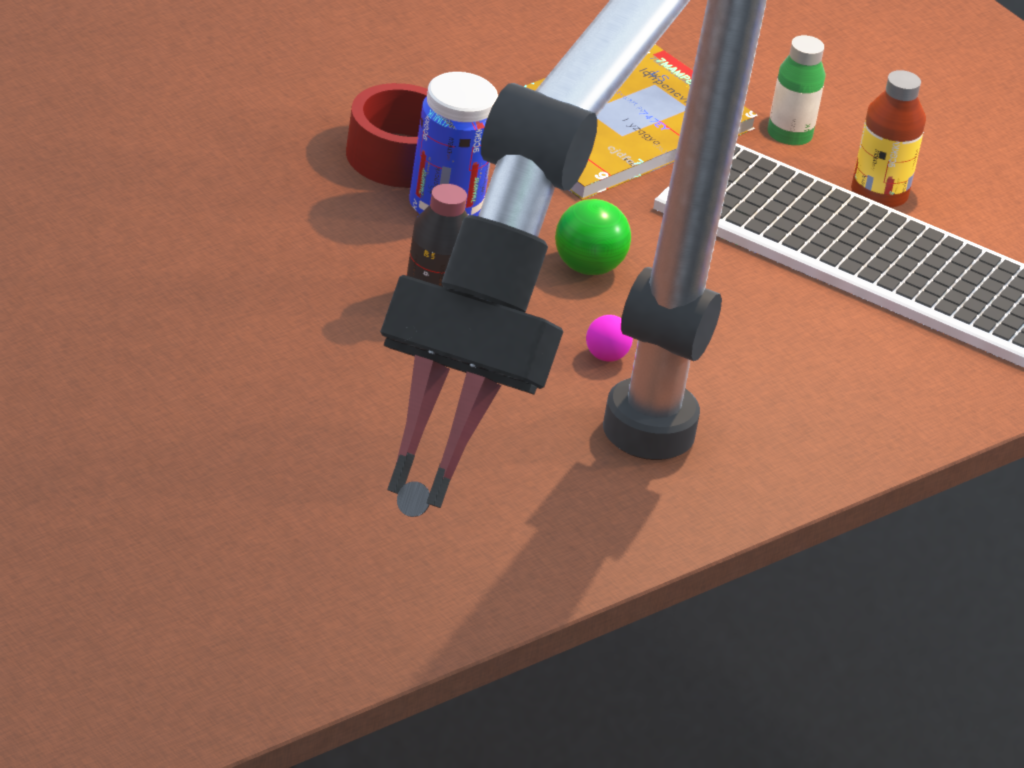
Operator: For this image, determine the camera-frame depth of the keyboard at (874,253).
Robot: Approx. 13.1 ft
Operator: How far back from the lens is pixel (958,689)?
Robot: Approx. 15.4 ft
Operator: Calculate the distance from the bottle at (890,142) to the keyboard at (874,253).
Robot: Approx. 0.4 ft
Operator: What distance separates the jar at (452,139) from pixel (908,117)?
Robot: Approx. 1.4 ft
